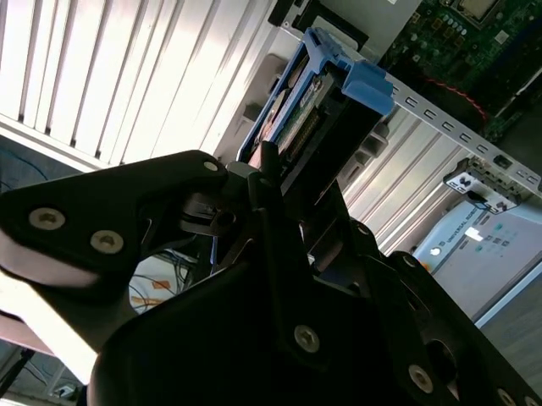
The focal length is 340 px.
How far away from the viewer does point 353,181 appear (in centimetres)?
53.5

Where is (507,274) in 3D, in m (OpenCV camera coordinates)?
(0.428, 0.132, 0.597)

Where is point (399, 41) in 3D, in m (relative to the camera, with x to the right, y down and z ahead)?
(0.159, -0.197, 0.410)

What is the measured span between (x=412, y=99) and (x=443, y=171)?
0.879ft

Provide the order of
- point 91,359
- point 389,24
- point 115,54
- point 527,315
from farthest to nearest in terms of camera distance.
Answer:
point 527,315, point 115,54, point 389,24, point 91,359

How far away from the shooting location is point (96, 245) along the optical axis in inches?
2.66

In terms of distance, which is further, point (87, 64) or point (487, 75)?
point (87, 64)

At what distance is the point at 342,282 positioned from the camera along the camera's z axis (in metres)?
0.108

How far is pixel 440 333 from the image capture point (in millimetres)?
98

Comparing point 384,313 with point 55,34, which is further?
point 55,34

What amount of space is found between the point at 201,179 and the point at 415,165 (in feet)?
1.582

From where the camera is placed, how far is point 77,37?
440 mm

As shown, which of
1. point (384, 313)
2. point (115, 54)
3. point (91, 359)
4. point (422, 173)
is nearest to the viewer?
point (91, 359)

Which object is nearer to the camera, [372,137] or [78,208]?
[78,208]

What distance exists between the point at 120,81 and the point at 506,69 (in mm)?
497

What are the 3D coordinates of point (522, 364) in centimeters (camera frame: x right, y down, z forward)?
(164.7, 107.2, 216.9)

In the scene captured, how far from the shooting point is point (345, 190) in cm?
54.3

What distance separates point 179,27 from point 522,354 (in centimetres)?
270.4

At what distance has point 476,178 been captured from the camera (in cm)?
37.4

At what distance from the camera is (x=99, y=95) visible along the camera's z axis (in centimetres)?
48.1

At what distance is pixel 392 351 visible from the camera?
0.072 m

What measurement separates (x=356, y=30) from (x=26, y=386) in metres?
3.136

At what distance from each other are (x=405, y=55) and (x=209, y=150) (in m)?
0.301
